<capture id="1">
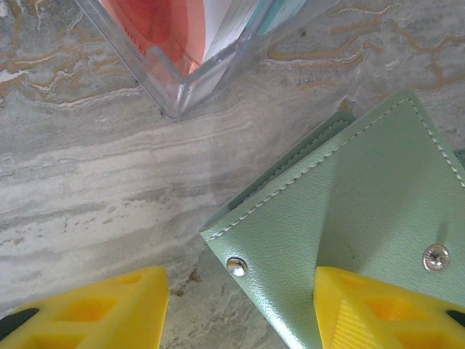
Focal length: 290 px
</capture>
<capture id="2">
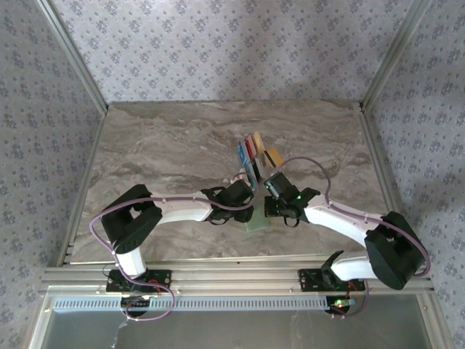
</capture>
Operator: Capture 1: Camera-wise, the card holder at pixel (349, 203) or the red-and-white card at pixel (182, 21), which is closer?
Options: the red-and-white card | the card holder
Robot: the red-and-white card
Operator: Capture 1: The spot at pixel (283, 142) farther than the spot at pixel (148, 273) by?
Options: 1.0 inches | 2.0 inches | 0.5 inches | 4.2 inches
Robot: 1.0 inches
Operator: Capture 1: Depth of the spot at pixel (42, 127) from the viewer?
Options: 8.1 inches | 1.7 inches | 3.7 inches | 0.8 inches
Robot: 3.7 inches
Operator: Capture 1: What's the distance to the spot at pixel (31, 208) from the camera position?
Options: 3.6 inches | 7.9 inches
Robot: 3.6 inches
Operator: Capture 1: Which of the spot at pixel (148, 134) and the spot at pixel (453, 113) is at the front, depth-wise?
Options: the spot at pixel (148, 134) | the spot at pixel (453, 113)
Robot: the spot at pixel (148, 134)
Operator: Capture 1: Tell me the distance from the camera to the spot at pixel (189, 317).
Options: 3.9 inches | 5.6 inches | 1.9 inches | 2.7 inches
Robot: 3.9 inches
